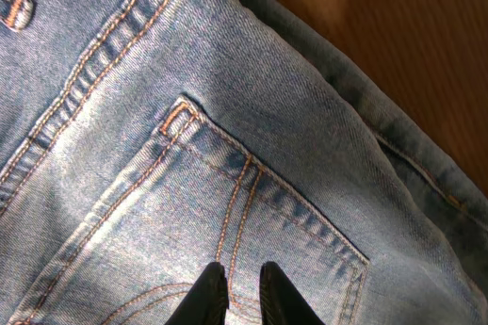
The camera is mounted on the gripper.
Question: Is the denim @ (172, 139) too far for the gripper's fingertips, given they can travel 2 cm at most?
Answer: Yes.

Question: Toward the stitched back pocket @ (196, 207), how far does the denim @ (172, 139) need to go in each camera direction: left/right, up/down, forward/back? [cm]
Answer: 0.6 to the right / 2.5 down / 1.3 forward

